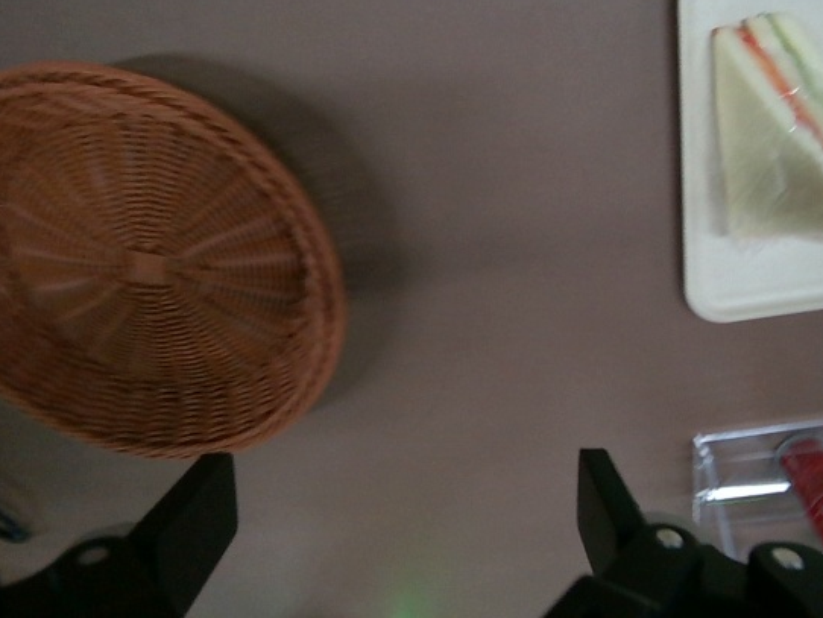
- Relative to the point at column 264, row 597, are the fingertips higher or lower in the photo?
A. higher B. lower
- A.
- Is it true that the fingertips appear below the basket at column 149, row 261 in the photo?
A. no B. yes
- B.
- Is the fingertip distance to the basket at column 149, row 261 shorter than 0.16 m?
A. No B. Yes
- A.
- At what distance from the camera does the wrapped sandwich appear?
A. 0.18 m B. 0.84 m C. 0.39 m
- C.
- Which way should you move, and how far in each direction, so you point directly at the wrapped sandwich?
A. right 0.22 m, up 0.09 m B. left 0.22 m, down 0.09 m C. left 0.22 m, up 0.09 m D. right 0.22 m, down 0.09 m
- A.
